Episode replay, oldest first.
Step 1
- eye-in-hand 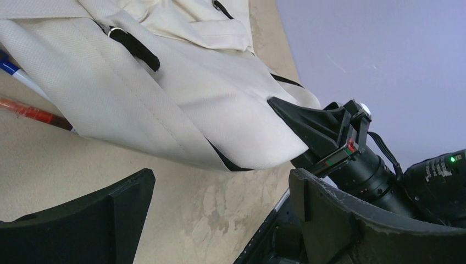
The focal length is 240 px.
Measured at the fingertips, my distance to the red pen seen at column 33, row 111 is 19 centimeters.
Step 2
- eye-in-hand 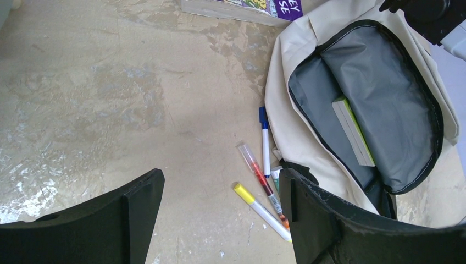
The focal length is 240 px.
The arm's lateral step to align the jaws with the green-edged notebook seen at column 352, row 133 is 21 centimeters right.
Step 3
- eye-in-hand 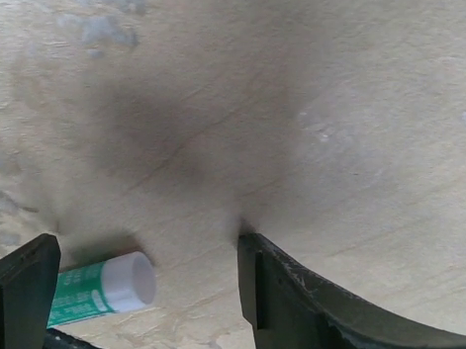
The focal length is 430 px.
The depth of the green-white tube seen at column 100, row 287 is 15 centimeters.
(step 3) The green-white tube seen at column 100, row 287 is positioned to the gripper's left.
